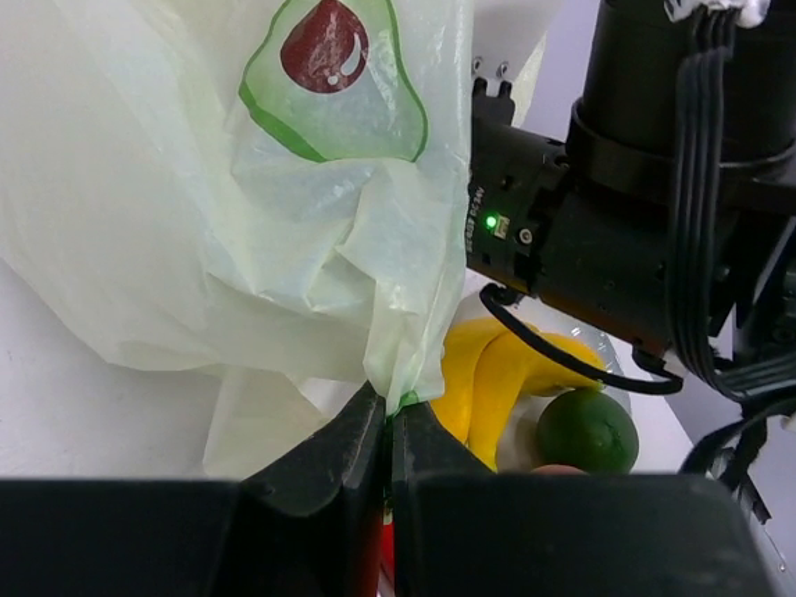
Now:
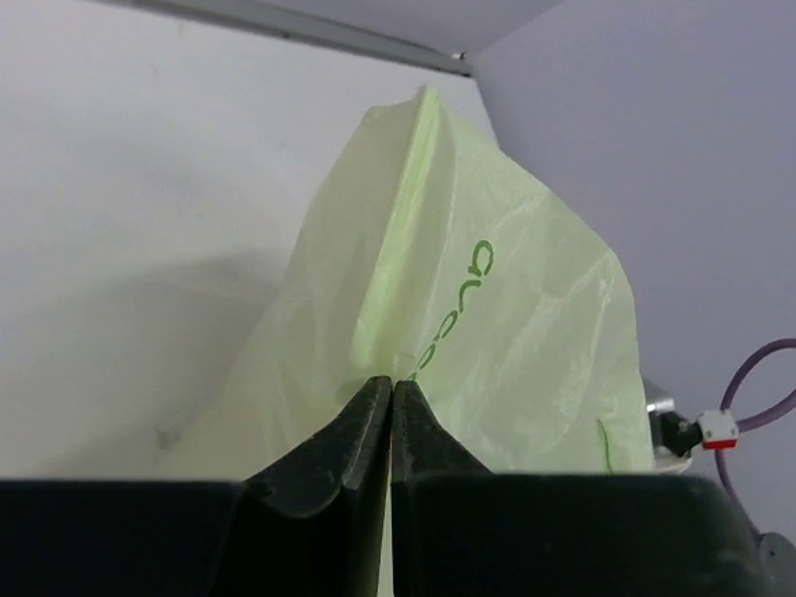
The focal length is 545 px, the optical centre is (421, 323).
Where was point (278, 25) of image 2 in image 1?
out of view
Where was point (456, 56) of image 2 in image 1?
out of view
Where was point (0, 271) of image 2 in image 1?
out of view
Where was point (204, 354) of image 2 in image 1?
out of view
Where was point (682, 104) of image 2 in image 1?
out of view
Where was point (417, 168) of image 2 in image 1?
out of view
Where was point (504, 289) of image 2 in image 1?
out of view
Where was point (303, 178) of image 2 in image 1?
out of view
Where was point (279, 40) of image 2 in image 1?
out of view
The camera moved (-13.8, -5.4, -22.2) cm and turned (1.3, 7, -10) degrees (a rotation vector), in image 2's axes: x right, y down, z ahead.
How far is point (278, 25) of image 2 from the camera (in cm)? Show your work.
In image 1: out of view, so can't triangulate
Depth by eye: about 48.1 cm
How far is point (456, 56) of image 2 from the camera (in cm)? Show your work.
In image 1: out of view, so can't triangulate
Depth by eye: about 78.9 cm
